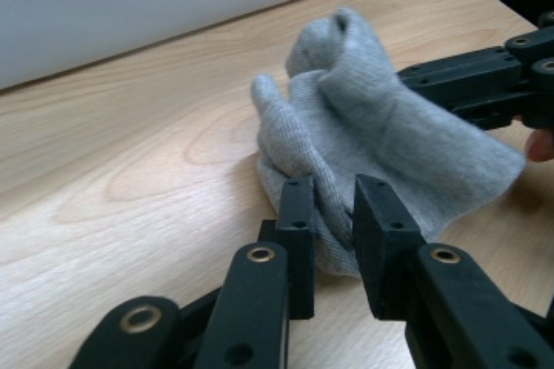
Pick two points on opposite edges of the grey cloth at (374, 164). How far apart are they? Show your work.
Real size ≈ 6.6 cm
Edge pixels: (290, 80), (441, 231)
Size in pixels = √((441 − 290)² + (231 − 80)²) = 214 px
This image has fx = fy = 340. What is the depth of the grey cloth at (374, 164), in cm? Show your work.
Distance from the camera = focal length × real size / size in pixels = 340 × 6.6 / 214 = 10.5 cm
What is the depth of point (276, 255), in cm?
6.6
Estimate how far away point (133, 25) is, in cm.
13.5
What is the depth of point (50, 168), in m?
0.11
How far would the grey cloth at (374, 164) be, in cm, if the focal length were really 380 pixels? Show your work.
Distance from the camera = focal length × real size / size in pixels = 380 × 6.6 / 214 = 11.7 cm
